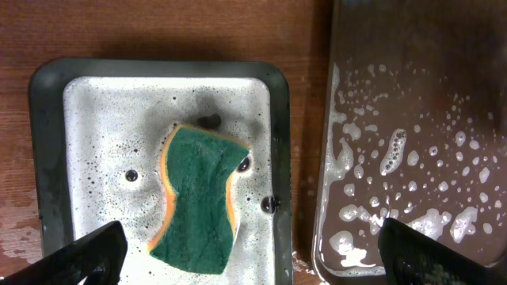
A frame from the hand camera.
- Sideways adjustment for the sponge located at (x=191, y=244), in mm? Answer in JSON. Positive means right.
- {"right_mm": -51}
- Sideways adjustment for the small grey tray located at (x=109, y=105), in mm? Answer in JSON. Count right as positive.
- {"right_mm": -122}
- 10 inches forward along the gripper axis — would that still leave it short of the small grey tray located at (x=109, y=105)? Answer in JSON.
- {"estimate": false}
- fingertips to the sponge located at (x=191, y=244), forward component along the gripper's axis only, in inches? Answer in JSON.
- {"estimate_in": 3.1}
